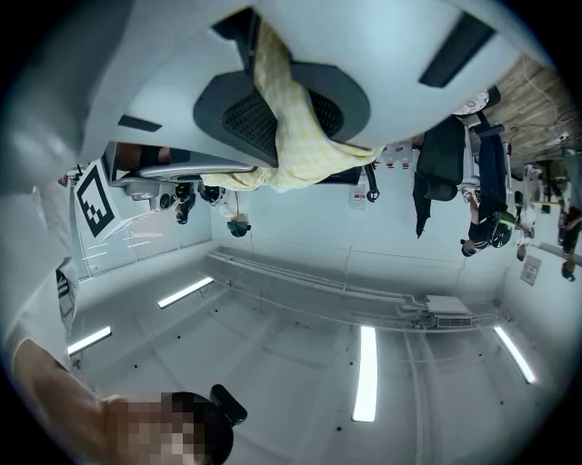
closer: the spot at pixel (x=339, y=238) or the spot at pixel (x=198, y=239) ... The spot at pixel (x=339, y=238)
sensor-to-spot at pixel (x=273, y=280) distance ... 318 cm
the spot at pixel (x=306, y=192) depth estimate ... 260 cm
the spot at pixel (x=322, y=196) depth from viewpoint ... 250 cm
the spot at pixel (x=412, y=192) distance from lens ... 182 cm
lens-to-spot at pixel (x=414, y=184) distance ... 177 cm
